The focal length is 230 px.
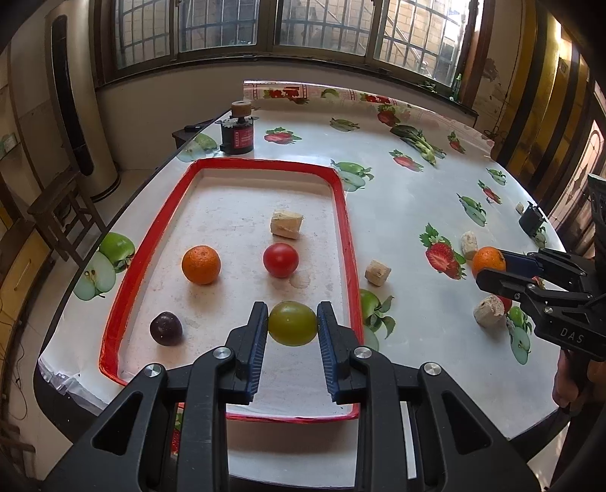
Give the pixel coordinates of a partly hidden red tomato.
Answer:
(505, 302)

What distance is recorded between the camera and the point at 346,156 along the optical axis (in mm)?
402

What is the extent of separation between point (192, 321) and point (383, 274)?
0.18 m

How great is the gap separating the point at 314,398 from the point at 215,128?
1.509 ft

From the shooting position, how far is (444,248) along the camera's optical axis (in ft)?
0.89

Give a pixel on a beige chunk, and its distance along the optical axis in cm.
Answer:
(286, 223), 23.5 cm

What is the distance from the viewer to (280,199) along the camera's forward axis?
295mm

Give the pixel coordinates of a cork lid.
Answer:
(241, 109)

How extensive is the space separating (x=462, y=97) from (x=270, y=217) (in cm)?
154.3

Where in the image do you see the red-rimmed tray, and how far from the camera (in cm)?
[341, 211], 26.4 cm

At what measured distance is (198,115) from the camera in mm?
1287

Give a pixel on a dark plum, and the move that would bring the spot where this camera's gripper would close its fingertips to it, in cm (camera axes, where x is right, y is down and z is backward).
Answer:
[165, 328], offset (-9.7, 2.7, -2.4)

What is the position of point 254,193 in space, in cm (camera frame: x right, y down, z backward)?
(-4.8, -7.2, -29.9)

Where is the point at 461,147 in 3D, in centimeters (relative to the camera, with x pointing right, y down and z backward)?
(57.3, -34.1, -57.5)

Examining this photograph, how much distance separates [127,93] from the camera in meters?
1.10

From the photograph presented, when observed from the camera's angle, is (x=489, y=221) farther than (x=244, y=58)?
No

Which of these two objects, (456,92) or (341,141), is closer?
(341,141)

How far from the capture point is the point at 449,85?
96.8cm

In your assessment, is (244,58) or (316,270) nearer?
(316,270)

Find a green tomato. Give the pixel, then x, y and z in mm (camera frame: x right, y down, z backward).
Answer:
(292, 322), at (1, 38, -116)

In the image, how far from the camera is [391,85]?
100.8 centimetres

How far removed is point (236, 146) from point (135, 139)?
1.70 meters

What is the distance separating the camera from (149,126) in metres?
1.33
